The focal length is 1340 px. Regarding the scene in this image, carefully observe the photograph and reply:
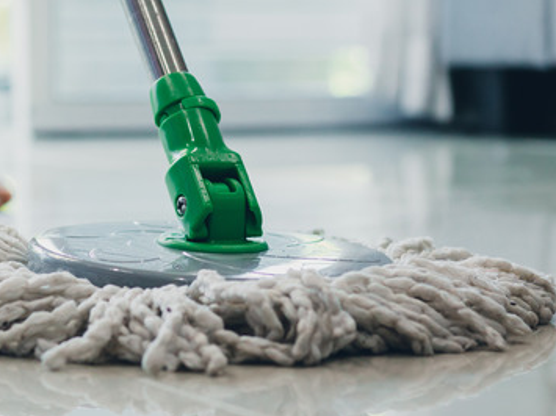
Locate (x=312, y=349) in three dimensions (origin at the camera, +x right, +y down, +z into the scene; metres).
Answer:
(0.02, 0.06, 0.60)

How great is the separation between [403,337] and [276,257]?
0.09m

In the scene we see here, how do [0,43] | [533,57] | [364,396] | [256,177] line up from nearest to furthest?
1. [364,396]
2. [256,177]
3. [533,57]
4. [0,43]

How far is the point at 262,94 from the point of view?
9.10ft

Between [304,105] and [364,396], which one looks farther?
[304,105]

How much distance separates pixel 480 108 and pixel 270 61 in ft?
1.46

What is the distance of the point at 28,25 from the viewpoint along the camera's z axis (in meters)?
2.45

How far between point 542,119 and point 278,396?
86.0 inches

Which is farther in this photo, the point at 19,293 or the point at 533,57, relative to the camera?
the point at 533,57

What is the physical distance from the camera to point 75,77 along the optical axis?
255 centimetres

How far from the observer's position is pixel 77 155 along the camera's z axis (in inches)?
77.9

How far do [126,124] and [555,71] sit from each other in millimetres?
895

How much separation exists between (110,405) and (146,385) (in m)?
0.04

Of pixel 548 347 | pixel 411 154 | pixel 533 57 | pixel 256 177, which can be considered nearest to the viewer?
pixel 548 347

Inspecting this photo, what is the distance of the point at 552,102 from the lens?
106 inches

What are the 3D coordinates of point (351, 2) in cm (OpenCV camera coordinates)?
(16, -44, 290)

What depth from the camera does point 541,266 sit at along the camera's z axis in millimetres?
939

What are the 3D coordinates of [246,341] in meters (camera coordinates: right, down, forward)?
(-0.01, 0.06, 0.60)

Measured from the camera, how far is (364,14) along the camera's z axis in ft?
9.24

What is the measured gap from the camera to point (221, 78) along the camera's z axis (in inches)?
107

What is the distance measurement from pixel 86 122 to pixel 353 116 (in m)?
0.62

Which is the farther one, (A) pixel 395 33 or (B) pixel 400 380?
(A) pixel 395 33

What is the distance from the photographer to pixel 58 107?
2.47 m
